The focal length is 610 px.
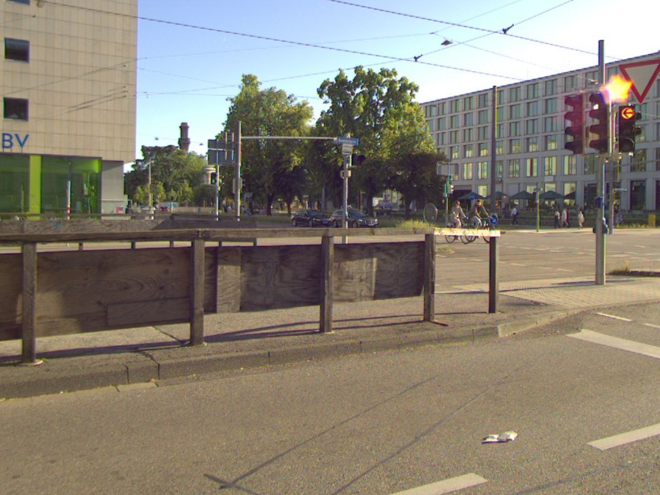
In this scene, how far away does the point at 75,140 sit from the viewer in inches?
1451

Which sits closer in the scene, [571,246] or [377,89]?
[571,246]

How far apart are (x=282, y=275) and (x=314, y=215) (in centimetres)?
4542

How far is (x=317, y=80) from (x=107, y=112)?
105 feet

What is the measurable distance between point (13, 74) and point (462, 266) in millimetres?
31327

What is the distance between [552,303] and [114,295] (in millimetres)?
6049

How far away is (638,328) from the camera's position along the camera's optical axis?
764 centimetres

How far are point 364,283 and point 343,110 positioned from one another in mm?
59541

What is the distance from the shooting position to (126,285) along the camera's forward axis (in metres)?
5.47

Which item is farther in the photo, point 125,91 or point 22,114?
point 125,91

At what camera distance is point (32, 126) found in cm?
3556

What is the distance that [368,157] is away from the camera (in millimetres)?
62678

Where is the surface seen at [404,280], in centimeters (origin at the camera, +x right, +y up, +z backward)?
(87, -37, -720)

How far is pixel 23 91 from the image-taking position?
3519 cm

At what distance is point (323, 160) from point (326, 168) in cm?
109

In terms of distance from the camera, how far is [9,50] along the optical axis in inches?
1549

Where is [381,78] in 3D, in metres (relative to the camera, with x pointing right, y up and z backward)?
(5.59, 17.72, -65.80)

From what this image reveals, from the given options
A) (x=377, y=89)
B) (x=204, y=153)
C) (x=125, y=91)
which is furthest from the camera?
(x=377, y=89)

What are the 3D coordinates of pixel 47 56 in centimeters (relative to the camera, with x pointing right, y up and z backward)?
(-1690, 1094, -3570)

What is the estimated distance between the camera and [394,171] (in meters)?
61.6

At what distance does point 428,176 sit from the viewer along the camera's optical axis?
5941cm

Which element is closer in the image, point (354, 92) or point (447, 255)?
point (447, 255)

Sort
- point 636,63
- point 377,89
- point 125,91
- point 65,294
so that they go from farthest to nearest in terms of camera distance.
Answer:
point 377,89
point 125,91
point 636,63
point 65,294
